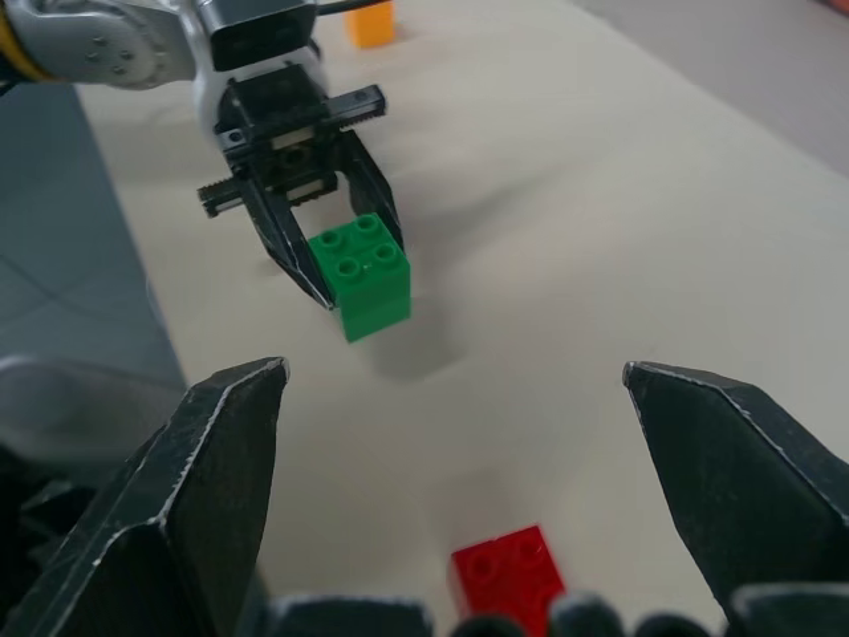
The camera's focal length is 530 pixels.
Q1. the green cube near column 364, row 266 how wide
(Unit: centimetres) Leave out the unit.
A1. 3

